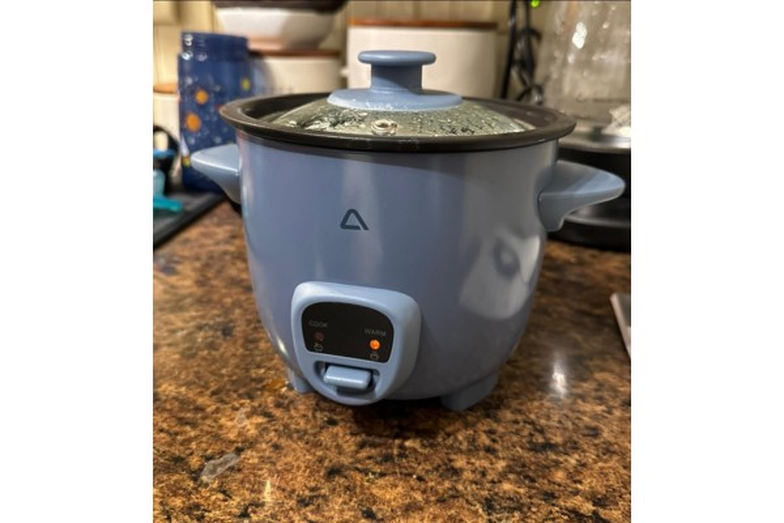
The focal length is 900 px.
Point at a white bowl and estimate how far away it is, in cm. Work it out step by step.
Pixel: (277, 26)
Opposite edges: (220, 21), (329, 30)
Span in the image = √((329 - 220)² + (30 - 21)²) = 109 px
Real span ≈ 10.5 cm
Distance = focal length · real span / span in the image = 900 · 10.5 / 109 = 86.7 cm
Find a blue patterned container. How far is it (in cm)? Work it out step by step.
Pixel: (207, 94)
Opposite edges: (192, 190), (218, 34)
Span in the image = √((218 - 192)² + (190 - 34)²) = 158 px
Real span ≈ 14.5 cm
Distance = focal length · real span / span in the image = 900 · 14.5 / 158 = 82.6 cm
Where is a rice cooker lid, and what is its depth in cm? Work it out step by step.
Pixel: (396, 114)
Opposite edges: (221, 109), (574, 122)
Span in the image = √((574 - 221)² + (122 - 109)²) = 353 px
Real span ≈ 20.0 cm
Distance = focal length · real span / span in the image = 900 · 20.0 / 353 = 51.0 cm
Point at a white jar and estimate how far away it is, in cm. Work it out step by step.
Pixel: (295, 71)
Opposite edges: (254, 71), (339, 71)
Span in the image = 339 - 254 = 85 px
Real span ≈ 8.1 cm
Distance = focal length · real span / span in the image = 900 · 8.1 / 85 = 85.8 cm
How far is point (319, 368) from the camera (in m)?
0.508
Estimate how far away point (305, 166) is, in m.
0.477
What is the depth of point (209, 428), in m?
0.537
